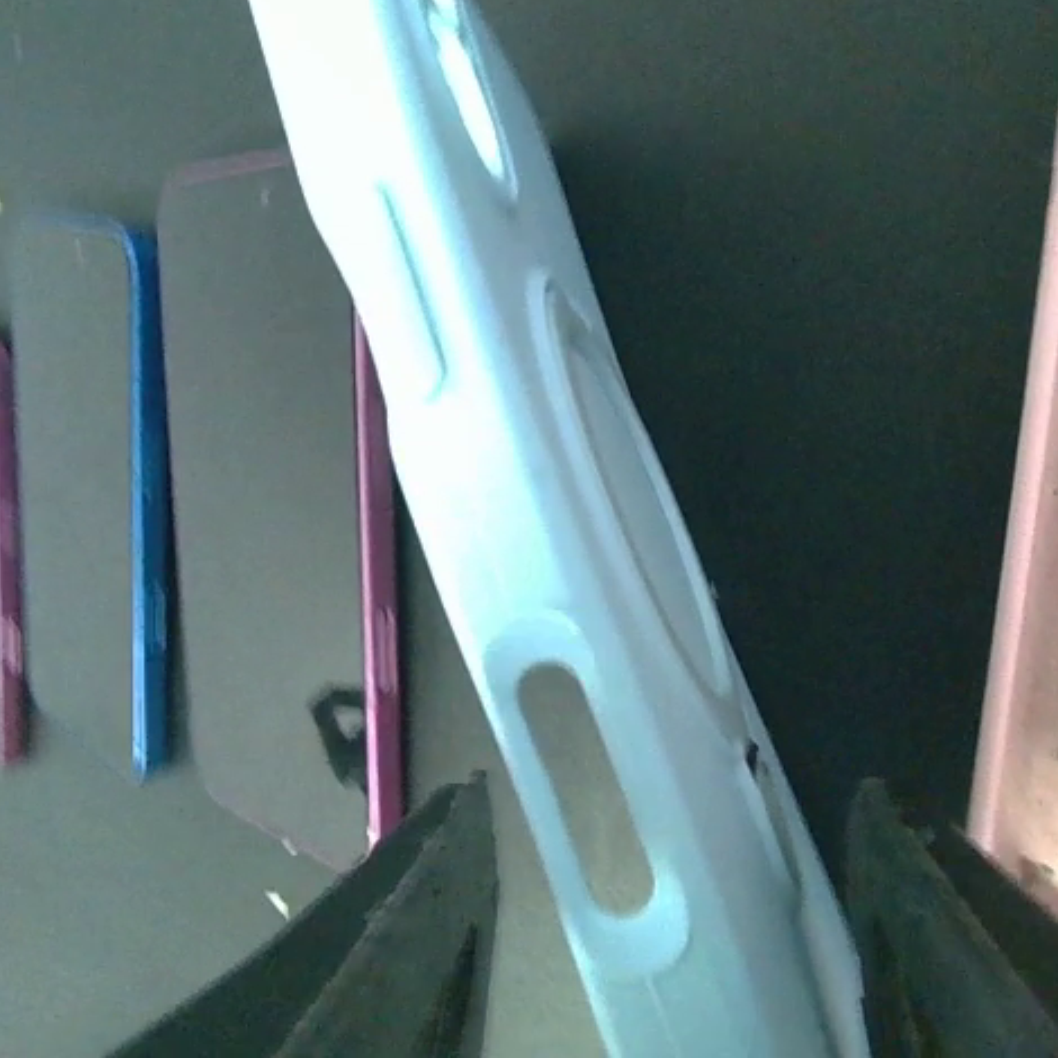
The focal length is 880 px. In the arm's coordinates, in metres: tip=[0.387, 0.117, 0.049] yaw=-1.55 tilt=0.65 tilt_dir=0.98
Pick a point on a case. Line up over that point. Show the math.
Case: at (593, 656)
Where the gripper would land: (673, 826)
Offset right in the image ≈ 0.000 m
Offset up in the image ≈ 0.022 m
Image right, in the arm's axes = (cos(yaw), sin(yaw)) = (cos(-1.55), sin(-1.55)) = (0.021, -1.000)
Image up, in the arm's axes = (-sin(yaw), cos(yaw)) = (1.000, 0.021)
Move = offset right × image right + offset up × image up = 0.000 × (0.021, -1.000) + 0.022 × (1.000, 0.021) = (0.022, 0.000) m
Goal = tip + move = (0.387, 0.117) + (0.022, 0.000) = (0.409, 0.117) m
Distance to move = √(0.022² + 0.000²) = 0.022 m
Lined up already (within 0.02 m)? 0.022 ≥ 0.02, so no
